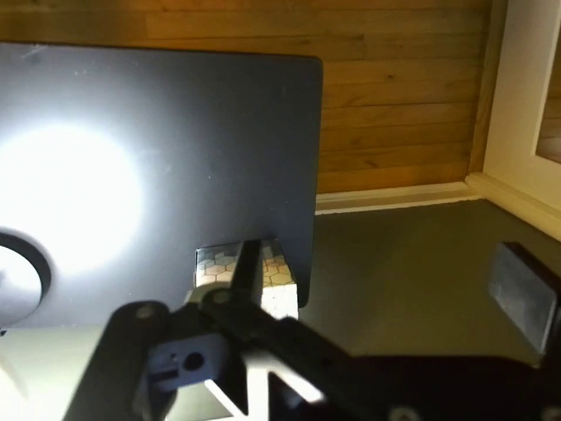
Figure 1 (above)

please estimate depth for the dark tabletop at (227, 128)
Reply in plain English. Looks like 54.0 centimetres.
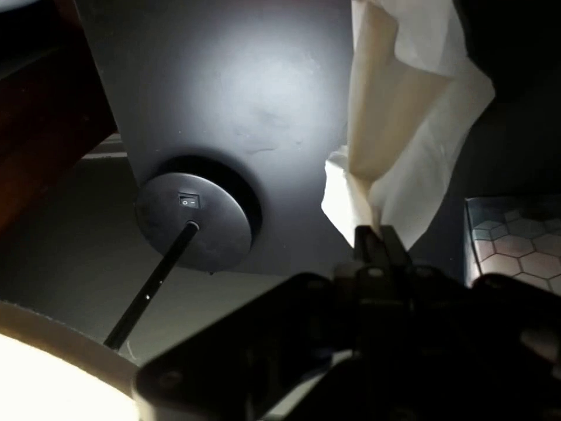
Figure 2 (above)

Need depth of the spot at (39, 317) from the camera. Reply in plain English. It's about 17.8 centimetres away.
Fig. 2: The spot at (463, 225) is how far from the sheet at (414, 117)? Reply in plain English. Somewhere around 23.7 centimetres.
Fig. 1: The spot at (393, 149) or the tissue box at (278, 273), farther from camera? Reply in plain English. The spot at (393, 149), it's more distant.
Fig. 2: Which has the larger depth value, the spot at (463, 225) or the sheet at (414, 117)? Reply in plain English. The spot at (463, 225) is further away.
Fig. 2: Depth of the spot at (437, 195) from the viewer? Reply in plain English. 18.0 centimetres, roughly.
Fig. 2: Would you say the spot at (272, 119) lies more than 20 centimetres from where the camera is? Yes
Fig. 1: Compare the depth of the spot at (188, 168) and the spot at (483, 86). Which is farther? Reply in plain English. The spot at (483, 86).
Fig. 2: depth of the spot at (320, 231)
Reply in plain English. 42.0 centimetres, roughly.
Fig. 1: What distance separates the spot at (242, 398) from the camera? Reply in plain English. Its depth is about 10.5 centimetres.
